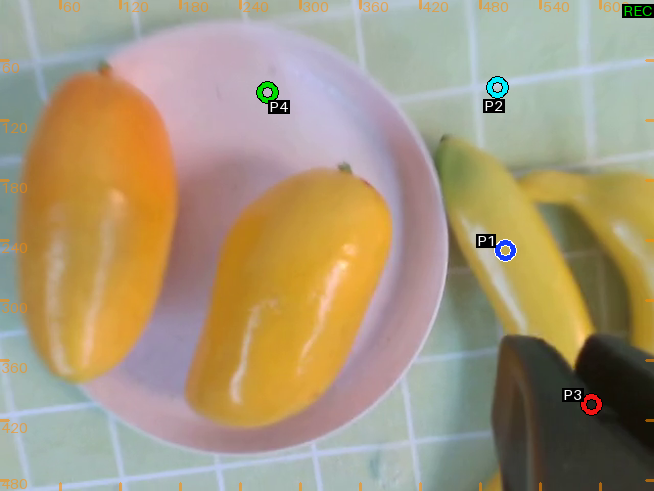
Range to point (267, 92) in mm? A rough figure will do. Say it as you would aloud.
two hundred ninety-four millimetres

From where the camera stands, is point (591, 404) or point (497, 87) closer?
point (591, 404)

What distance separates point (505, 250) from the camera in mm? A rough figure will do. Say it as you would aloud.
two hundred seventy millimetres

